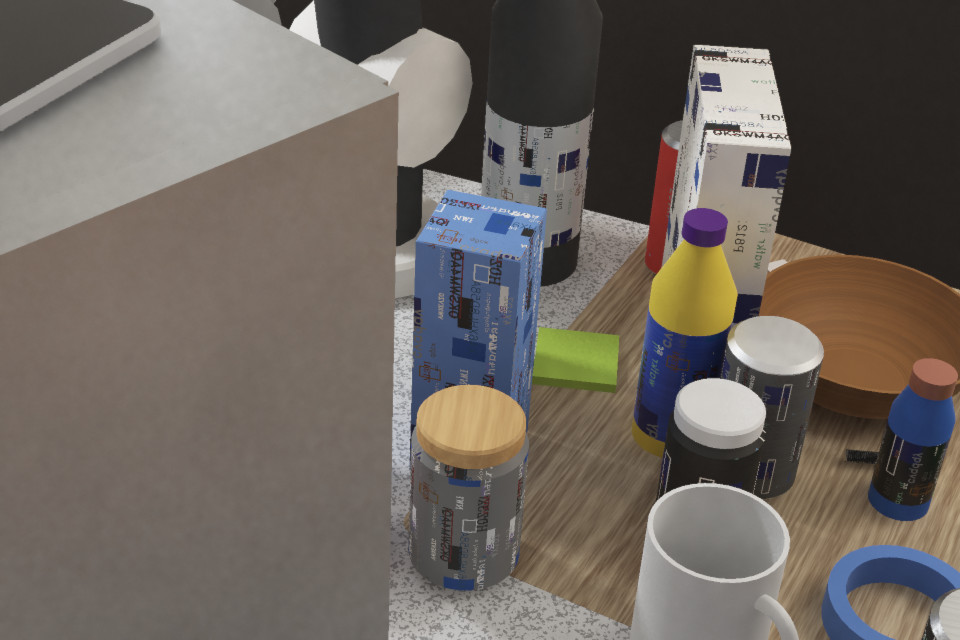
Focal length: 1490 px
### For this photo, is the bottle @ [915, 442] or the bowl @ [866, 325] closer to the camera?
The bottle.

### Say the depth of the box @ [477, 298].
97.8 cm.

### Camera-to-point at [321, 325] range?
51.9 cm.

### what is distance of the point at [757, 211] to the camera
105.9 cm.

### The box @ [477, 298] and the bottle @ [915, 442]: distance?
31.9 cm.

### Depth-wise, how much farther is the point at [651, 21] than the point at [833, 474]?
49.8 cm.

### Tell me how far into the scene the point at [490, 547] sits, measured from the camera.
96.2 cm.

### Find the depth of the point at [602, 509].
105.9 cm.

